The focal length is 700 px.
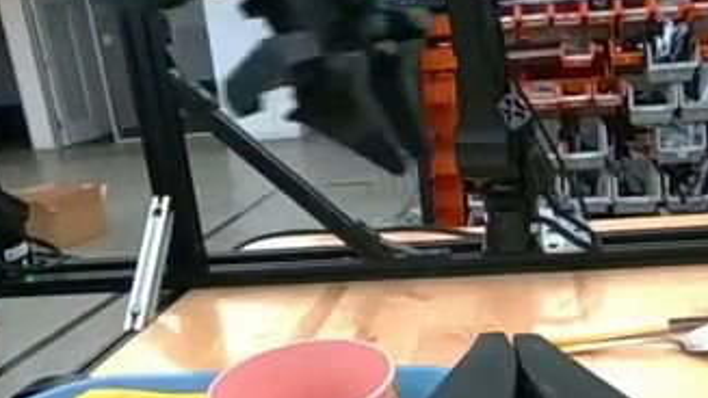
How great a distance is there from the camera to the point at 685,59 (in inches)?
80.37

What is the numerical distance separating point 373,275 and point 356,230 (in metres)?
0.052

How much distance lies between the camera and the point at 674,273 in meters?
0.668

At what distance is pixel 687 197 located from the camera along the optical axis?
2169 millimetres

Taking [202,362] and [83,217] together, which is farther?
[83,217]

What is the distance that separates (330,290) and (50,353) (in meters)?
2.445

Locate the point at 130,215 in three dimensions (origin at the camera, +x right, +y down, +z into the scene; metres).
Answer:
(-1.166, 0.093, 3.897)

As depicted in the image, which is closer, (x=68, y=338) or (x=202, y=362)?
(x=202, y=362)

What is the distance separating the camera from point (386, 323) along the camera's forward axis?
0.644 m

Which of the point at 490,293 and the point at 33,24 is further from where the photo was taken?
the point at 33,24

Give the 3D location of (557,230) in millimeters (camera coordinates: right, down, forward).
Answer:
(221, 34, 742)

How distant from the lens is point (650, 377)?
1.572 feet

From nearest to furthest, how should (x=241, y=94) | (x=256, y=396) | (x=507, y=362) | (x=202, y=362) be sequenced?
(x=507, y=362) → (x=256, y=396) → (x=241, y=94) → (x=202, y=362)

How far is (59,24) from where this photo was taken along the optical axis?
5.407m

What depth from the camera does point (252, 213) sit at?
3725 mm

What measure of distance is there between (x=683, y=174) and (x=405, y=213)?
3.425 feet

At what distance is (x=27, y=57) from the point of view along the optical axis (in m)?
5.405

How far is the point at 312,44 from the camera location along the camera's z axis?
397mm

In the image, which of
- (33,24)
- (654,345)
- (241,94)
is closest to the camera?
(241,94)

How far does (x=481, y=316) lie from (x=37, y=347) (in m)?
2.676

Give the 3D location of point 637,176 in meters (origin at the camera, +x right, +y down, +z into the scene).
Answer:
(0.932, -0.076, 2.228)

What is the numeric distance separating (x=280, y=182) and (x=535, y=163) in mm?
266

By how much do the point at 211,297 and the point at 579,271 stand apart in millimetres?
391
